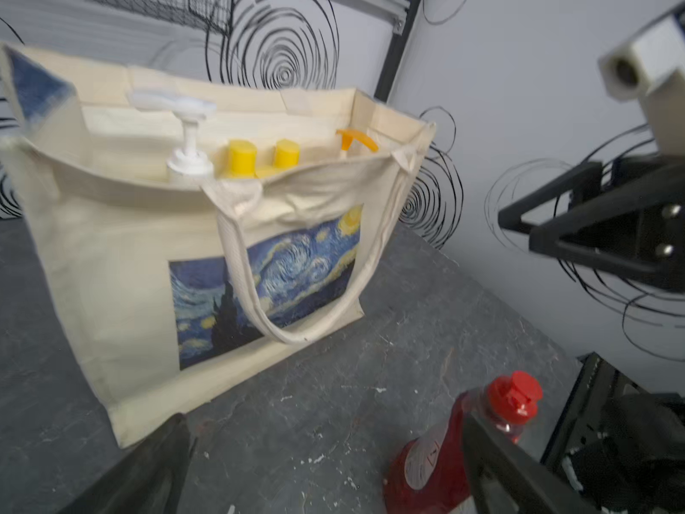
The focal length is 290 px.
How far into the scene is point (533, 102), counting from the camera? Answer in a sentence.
Point (533, 102) lies at roughly 60.4 centimeters from the camera.
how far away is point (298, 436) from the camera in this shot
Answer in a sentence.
The camera sees point (298, 436) at a depth of 32.7 centimeters.
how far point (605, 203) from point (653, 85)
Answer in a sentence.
The distance from point (605, 203) to point (653, 85) is 6.9 centimeters.
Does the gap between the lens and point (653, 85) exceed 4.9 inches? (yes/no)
Yes.
